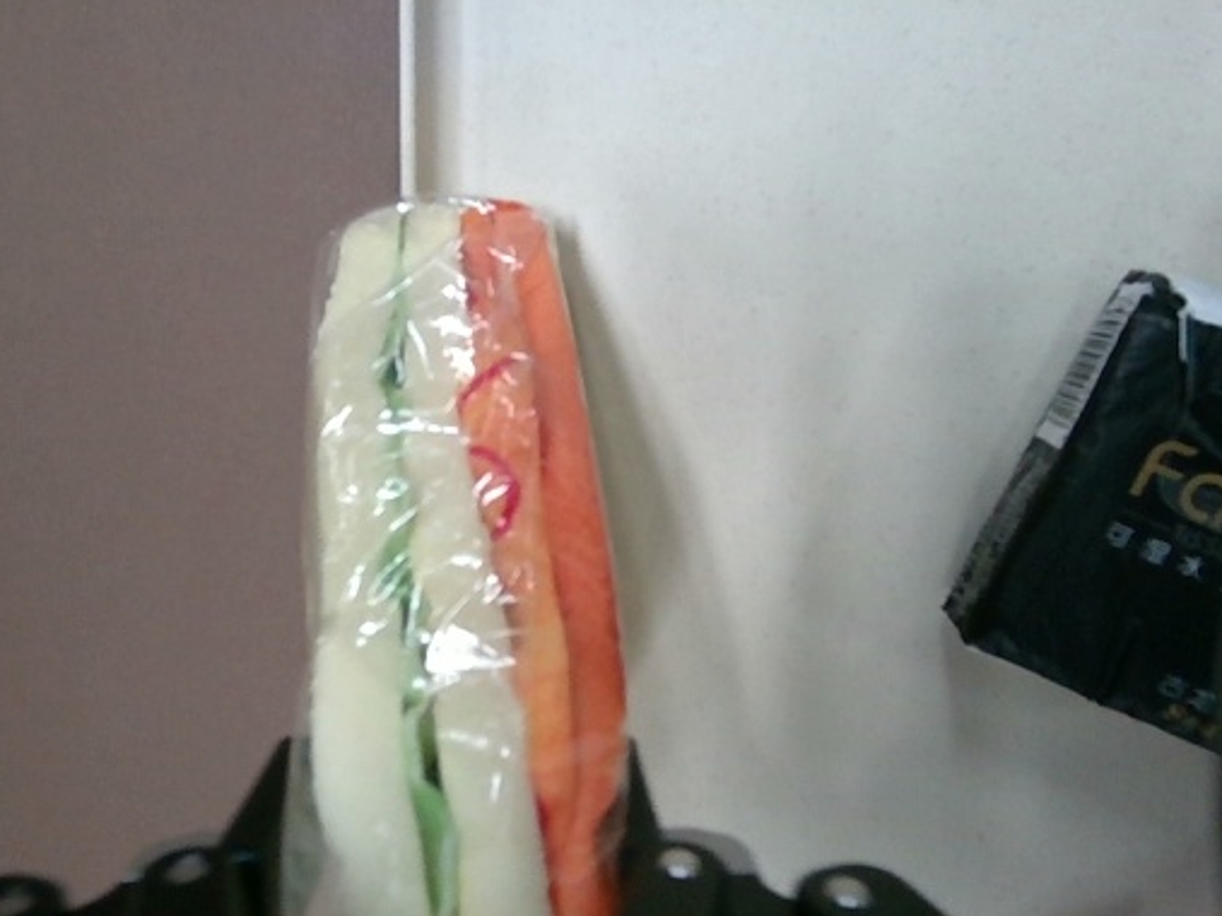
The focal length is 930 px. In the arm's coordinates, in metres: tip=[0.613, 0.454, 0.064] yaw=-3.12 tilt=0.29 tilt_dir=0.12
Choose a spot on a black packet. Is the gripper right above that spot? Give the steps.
Black packet: at (1097, 582)
Where the gripper would land: (463, 775)
Gap right in the image ≈ 0.101 m
Gap up in the image ≈ 0.029 m
Image right, in the arm's axes = (cos(yaw), sin(yaw)) = (cos(-3.12), sin(-3.12)) = (-1.000, -0.022)
Image up, in the arm's axes = (-sin(yaw), cos(yaw)) = (0.022, -1.000)
Move = gap right × image right + gap up × image up = 0.101 × (-1.000, -0.022) + 0.029 × (0.022, -1.000) = (-0.100, -0.031) m
New position = tip + move = (0.613, 0.454) + (-0.100, -0.031) = (0.513, 0.423) m
Length of the move = √((-0.100)² + (-0.031)²) = 0.105 m
Lined up (within 0.02 m)? 0.105 ≥ 0.02, so no
